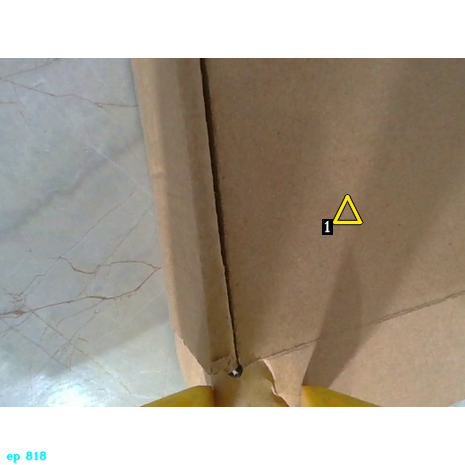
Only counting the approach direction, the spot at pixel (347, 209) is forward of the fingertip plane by 1.3 centimetres.
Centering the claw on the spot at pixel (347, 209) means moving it 2.2 centimetres right and 4.9 centimetres up.
